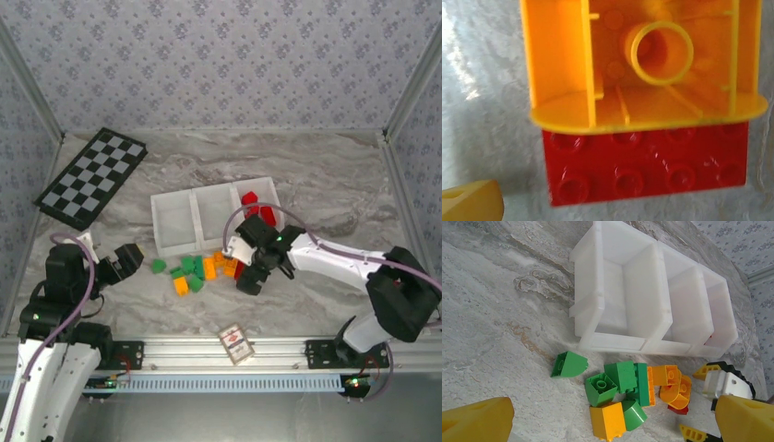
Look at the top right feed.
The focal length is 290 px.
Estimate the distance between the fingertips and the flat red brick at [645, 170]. 1.2cm
